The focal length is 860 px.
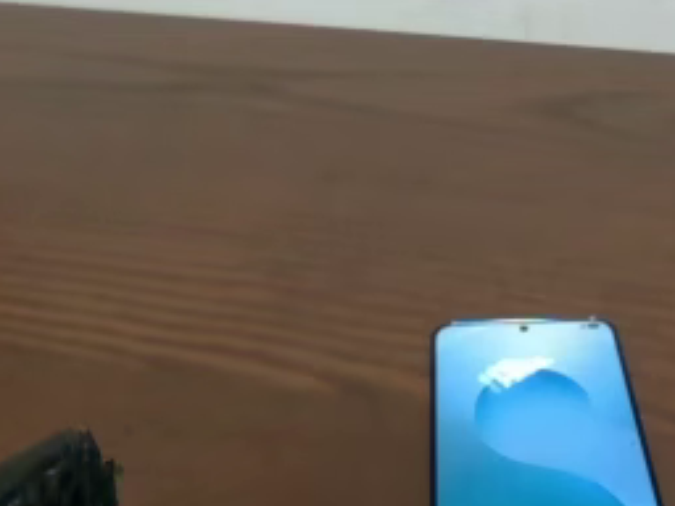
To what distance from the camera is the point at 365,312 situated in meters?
0.373

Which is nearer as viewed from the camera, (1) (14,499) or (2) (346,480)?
(1) (14,499)

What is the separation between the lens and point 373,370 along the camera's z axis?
1.130 ft

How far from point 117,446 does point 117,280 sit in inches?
3.88

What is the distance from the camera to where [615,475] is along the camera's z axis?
281mm

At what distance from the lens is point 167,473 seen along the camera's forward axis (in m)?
0.314

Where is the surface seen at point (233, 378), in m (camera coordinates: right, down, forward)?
(-0.038, 0.047, 0.348)

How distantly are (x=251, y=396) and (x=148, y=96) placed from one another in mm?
275

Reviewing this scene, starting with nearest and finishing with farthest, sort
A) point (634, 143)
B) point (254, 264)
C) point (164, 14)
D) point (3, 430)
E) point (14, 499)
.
point (14, 499)
point (3, 430)
point (254, 264)
point (634, 143)
point (164, 14)

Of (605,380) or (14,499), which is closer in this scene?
(14,499)

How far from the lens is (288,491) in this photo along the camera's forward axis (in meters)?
0.302

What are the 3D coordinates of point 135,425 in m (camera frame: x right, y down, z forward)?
(-0.070, 0.061, 0.333)

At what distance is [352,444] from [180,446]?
0.197ft

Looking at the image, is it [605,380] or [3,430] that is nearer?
[605,380]

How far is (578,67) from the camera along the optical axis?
0.558 metres

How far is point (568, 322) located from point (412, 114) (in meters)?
0.213

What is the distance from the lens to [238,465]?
313 millimetres

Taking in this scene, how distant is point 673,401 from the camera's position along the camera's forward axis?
0.314 meters

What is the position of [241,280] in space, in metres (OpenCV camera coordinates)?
(-0.041, 0.012, 0.397)

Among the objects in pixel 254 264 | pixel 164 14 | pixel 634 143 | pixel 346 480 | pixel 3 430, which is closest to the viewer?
pixel 346 480

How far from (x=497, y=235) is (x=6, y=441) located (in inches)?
8.63

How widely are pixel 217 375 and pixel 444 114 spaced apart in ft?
0.770

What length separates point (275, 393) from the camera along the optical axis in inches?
13.35
